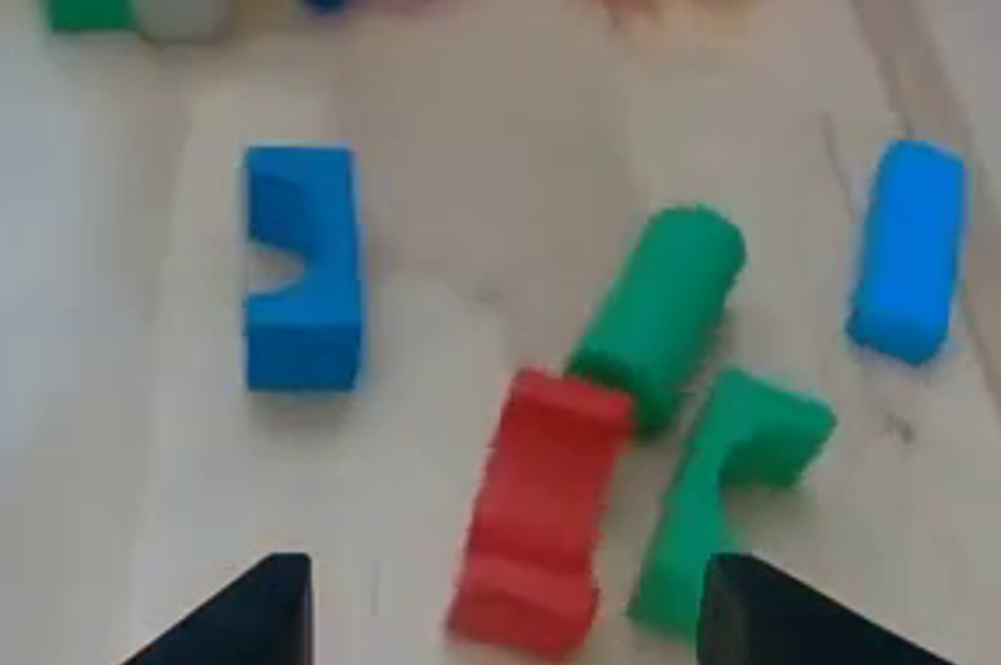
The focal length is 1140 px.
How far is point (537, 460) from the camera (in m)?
0.276
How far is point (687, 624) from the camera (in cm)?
26.5
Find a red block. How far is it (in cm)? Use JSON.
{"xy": [526, 596], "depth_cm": 24.5}
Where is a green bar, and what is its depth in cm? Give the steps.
Position in the image: (645, 348)
Opposite edges: (614, 287), (709, 341)
Span in the image = sqrt((709 - 614)^2 + (341 - 287)^2) = 109 px
Actual span: about 2.8 cm
Distance = focal length * actual span / span in the image = 1140 * 2.8 / 109 = 29.3 cm
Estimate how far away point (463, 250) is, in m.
0.332
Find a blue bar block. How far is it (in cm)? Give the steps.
Position in the image: (915, 218)
Opposite edges: (865, 243), (958, 260)
Span in the image = sqrt((958 - 865)^2 + (260 - 243)^2) = 95 px
Actual span: about 2.7 cm
Distance = focal length * actual span / span in the image = 1140 * 2.7 / 95 = 32.4 cm
